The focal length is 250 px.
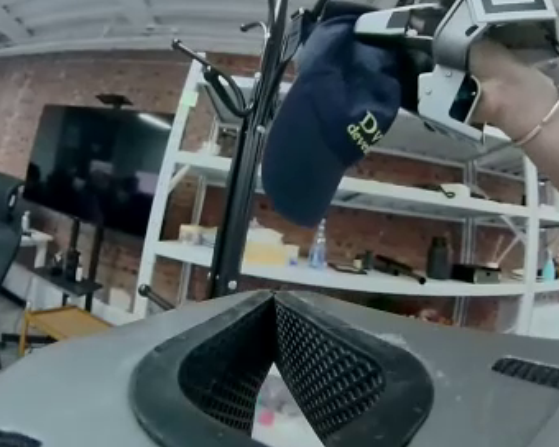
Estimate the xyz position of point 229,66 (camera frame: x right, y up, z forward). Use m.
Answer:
(-0.397, 1.237, 1.686)

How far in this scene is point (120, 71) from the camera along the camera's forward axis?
1.660 metres

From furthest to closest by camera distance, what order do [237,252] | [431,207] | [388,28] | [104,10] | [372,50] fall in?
1. [104,10]
2. [431,207]
3. [237,252]
4. [372,50]
5. [388,28]

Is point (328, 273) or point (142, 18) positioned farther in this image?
point (142, 18)

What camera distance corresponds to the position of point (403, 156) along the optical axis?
170.8 cm

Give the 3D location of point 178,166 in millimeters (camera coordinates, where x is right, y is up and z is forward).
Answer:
(-514, 277, 1175)

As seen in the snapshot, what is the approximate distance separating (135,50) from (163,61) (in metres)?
0.356

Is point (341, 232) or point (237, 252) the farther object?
point (341, 232)

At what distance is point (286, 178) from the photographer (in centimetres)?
23.0

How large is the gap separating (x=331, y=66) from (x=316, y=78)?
20mm

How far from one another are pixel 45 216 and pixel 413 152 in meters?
2.912

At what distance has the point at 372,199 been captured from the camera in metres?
1.354

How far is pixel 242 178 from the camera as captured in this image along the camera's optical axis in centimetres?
37.8

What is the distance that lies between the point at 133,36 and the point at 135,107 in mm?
651

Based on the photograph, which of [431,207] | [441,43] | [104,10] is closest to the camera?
[441,43]

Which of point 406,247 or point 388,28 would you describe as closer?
point 388,28

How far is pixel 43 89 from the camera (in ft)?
5.336

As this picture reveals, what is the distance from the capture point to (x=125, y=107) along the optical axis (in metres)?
1.387

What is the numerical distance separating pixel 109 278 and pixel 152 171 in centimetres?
97.5

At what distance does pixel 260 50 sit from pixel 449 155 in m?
1.656

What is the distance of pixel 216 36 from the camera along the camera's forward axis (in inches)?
61.14

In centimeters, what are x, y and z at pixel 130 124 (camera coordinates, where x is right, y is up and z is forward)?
(-85.4, 54.1, 119.6)

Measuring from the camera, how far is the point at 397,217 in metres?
1.699
